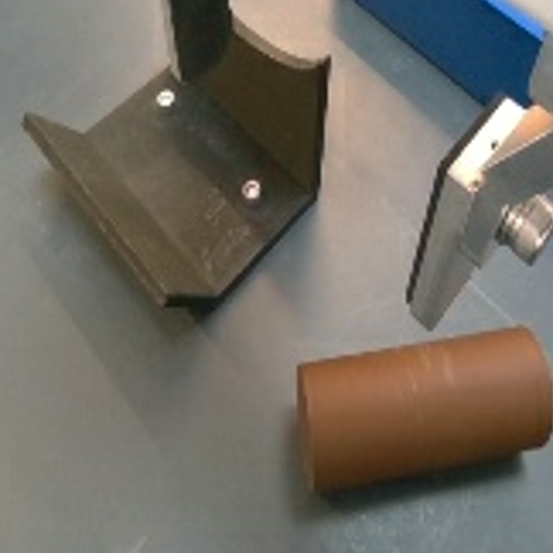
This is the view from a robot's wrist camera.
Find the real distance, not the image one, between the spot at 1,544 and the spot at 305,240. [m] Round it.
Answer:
0.18 meters
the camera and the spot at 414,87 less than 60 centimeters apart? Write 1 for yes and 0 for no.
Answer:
1
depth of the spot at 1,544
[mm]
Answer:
224 millimeters
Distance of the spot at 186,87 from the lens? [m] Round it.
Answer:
0.33 meters
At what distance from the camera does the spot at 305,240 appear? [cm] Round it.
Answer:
29 centimeters
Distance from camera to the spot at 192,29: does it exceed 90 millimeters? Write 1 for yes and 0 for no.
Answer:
1
